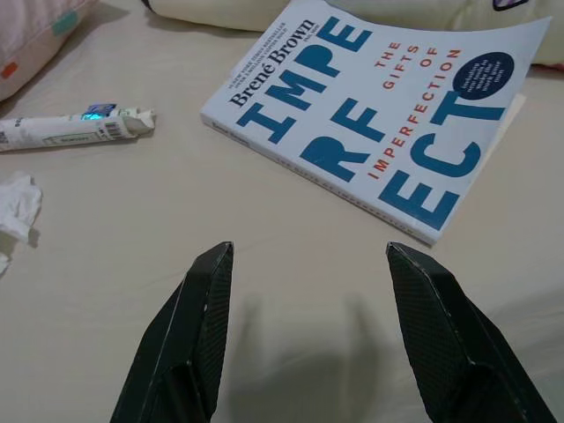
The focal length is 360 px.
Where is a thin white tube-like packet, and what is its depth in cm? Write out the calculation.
Position in the image: (107, 122)
Edges: (75, 114), (78, 144)
Span in pixels = sqrt((78 - 75)^2 + (144 - 114)^2) = 30 px
Actual span ≈ 2.3 cm
Distance = focal length * actual span / span in pixels = 360 * 2.3 / 30 = 27.6 cm
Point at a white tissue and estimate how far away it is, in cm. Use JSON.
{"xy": [20, 196], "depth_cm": 24.8}
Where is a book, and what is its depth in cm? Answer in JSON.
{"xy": [389, 115], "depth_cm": 24.9}
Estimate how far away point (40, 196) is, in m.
0.252
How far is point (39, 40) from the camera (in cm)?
33.0
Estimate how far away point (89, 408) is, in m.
0.176
